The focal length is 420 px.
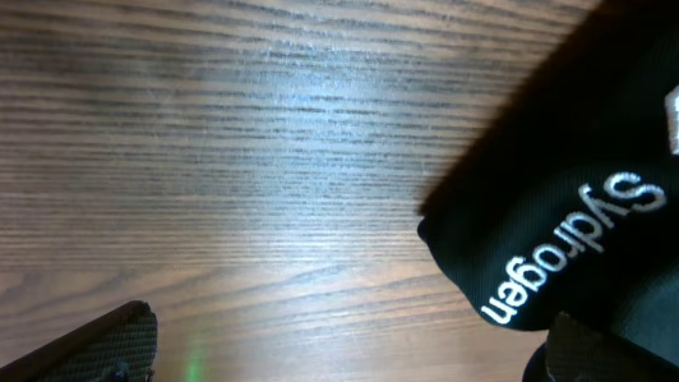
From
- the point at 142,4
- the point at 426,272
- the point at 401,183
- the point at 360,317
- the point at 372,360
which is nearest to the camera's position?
the point at 142,4

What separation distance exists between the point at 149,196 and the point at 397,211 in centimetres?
8.0

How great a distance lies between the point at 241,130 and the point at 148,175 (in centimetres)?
3.2

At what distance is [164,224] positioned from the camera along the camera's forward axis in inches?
5.44

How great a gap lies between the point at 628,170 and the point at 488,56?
0.138 feet

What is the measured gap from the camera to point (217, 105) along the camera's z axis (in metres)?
0.106

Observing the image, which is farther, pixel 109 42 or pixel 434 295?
pixel 434 295

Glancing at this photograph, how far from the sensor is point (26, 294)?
6.37 inches

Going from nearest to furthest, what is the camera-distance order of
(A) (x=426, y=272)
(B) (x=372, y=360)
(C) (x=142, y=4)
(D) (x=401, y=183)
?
(C) (x=142, y=4) < (D) (x=401, y=183) < (A) (x=426, y=272) < (B) (x=372, y=360)

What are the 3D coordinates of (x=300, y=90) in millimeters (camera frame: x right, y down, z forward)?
(-10, -26, 105)

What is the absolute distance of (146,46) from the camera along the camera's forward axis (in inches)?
3.67

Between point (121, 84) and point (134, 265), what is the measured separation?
78 millimetres

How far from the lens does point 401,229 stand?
153 millimetres

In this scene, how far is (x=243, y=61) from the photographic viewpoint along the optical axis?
9.8cm

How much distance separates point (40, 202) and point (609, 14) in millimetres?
164

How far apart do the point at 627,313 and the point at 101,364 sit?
110 mm

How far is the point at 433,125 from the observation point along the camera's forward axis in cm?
11.7

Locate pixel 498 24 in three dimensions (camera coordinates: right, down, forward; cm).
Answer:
(3.8, -4.0, 9.6)

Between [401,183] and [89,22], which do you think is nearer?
[89,22]

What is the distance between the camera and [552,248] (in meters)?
0.105

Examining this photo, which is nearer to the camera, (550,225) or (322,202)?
(550,225)

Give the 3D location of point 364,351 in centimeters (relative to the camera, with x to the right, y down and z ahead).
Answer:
(1.4, 9.0, 23.4)

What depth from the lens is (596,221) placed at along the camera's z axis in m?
0.097
